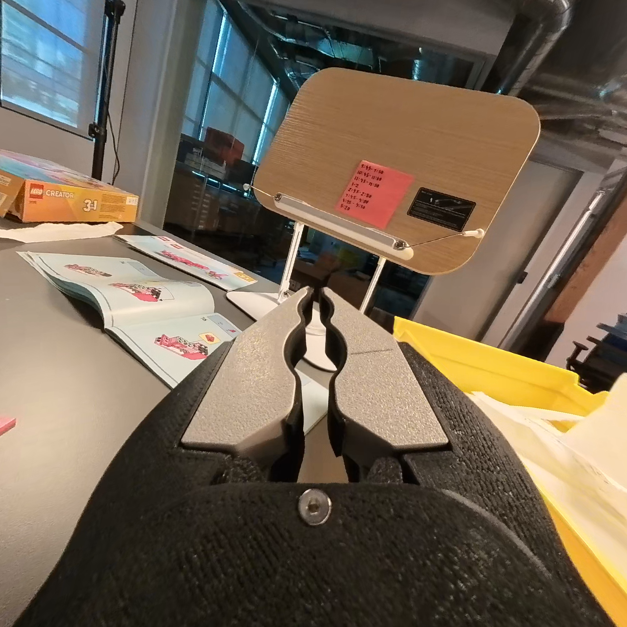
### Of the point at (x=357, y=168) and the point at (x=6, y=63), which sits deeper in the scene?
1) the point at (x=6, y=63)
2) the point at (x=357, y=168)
1) the point at (x=6, y=63)

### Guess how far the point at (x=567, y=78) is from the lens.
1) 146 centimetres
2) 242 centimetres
2) 242 centimetres

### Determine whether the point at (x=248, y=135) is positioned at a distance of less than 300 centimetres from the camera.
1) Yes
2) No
2) No

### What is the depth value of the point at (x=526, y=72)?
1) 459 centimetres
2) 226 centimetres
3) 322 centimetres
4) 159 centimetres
2) 226 centimetres

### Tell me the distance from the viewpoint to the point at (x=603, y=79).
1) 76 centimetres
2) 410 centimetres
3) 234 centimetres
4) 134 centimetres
3) 234 centimetres

